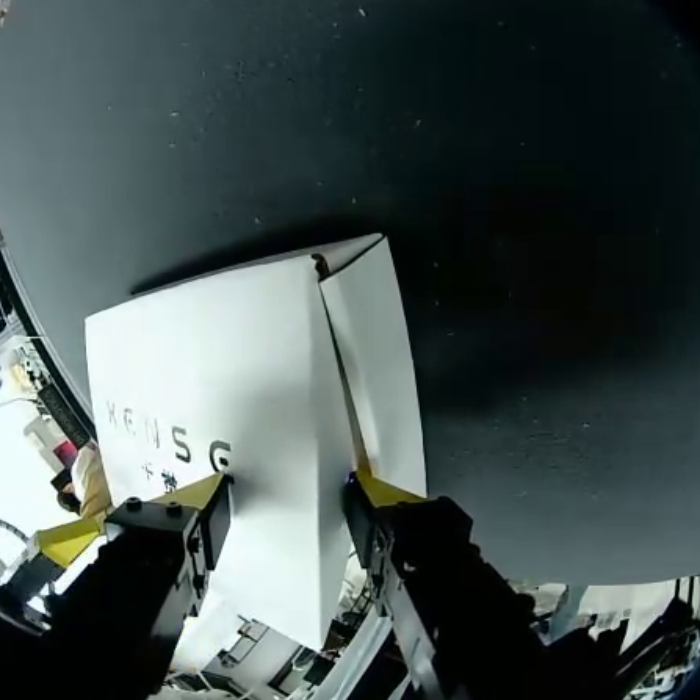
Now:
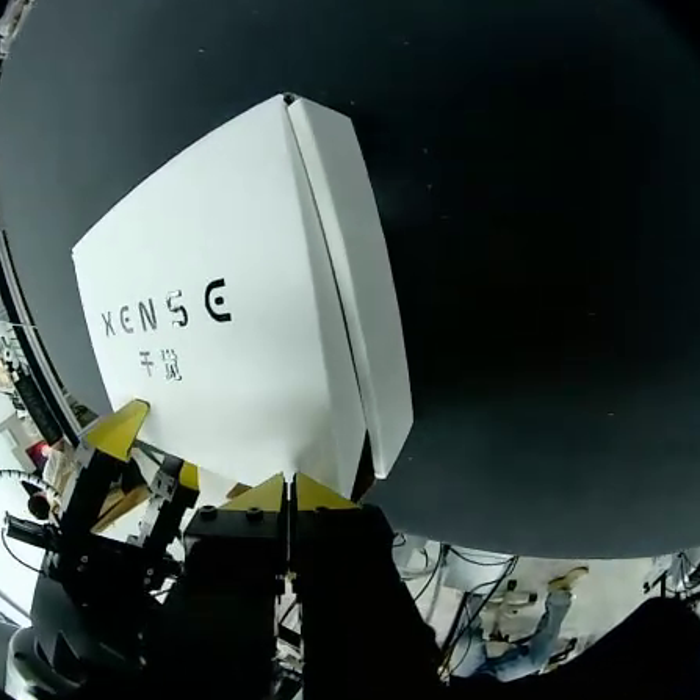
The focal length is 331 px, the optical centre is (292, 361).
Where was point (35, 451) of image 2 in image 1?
[62, 451]
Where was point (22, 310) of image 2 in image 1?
[38, 323]
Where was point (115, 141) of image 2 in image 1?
[105, 202]
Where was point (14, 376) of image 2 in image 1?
[37, 384]
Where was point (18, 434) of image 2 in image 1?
[44, 436]
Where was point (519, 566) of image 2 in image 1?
hidden
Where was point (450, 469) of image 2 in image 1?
hidden
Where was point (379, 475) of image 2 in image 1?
hidden
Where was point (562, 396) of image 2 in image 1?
[551, 480]
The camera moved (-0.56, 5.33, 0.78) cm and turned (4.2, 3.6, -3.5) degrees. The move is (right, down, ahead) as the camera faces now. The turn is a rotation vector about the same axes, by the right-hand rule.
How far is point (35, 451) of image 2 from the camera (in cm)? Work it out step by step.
Same point in image 1: (62, 451)
Lens distortion: too large to triangulate
Estimated depth ≈ 234.7 cm
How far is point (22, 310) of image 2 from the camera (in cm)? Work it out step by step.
Same point in image 1: (38, 323)
Lens distortion: too large to triangulate
Estimated depth ≈ 92.0 cm
